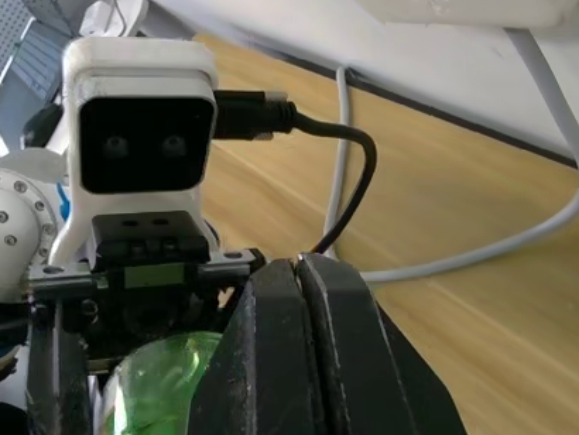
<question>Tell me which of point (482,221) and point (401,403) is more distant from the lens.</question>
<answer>Point (482,221) sits farther back.</answer>
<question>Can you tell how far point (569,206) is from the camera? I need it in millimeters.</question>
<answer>Roughly 284 mm from the viewpoint.</answer>
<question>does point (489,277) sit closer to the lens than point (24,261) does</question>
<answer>no</answer>
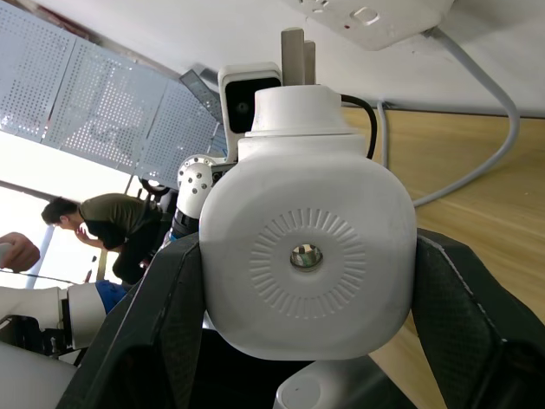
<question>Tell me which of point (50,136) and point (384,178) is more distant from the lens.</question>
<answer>Point (50,136) sits farther back.</answer>
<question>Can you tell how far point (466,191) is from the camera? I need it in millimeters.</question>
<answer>Roughly 334 mm from the viewpoint.</answer>
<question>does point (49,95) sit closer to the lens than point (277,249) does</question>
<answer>no</answer>
